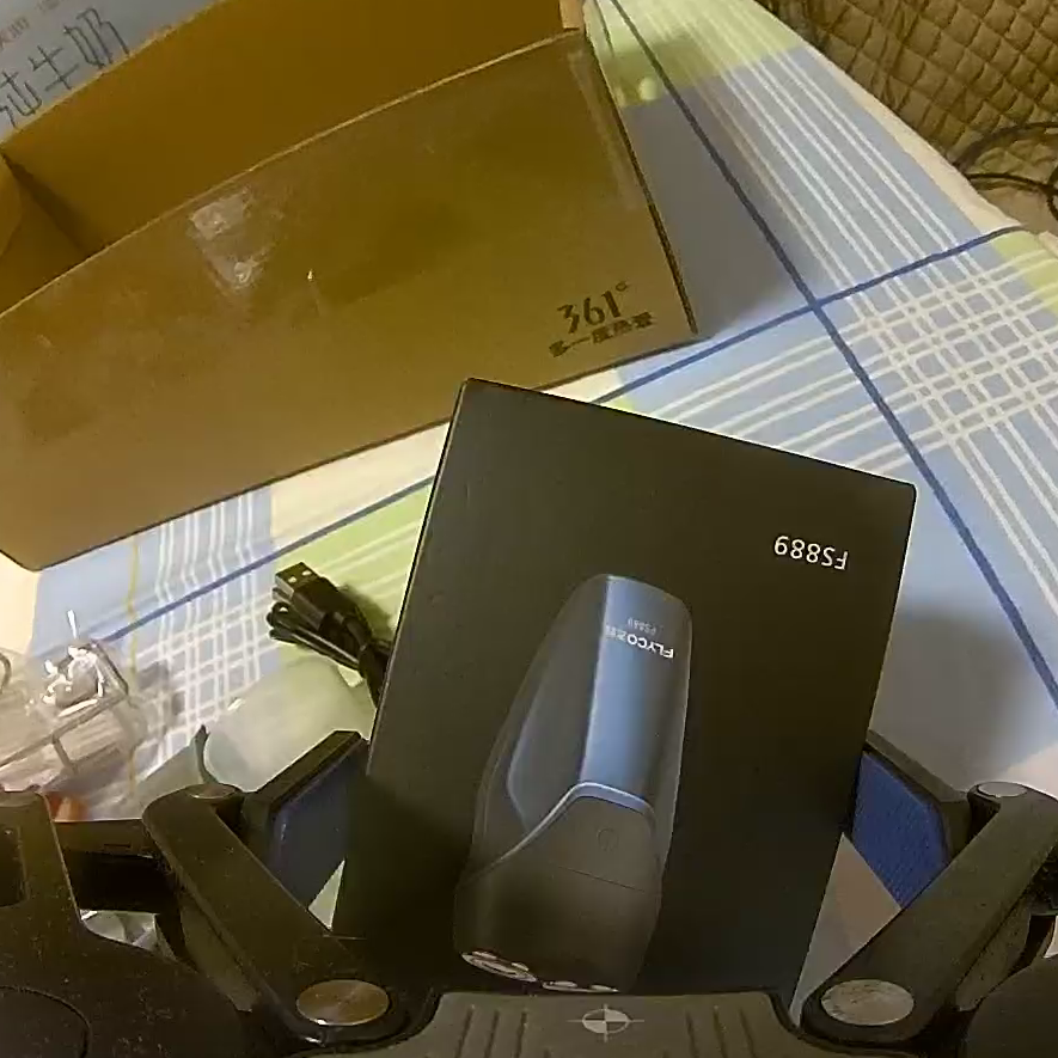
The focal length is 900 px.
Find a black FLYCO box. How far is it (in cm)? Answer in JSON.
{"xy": [629, 693], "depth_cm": 11.0}
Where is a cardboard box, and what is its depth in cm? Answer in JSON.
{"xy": [244, 262], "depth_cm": 25.0}
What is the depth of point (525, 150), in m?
0.24
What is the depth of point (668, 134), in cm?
38.6
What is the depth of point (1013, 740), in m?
0.21
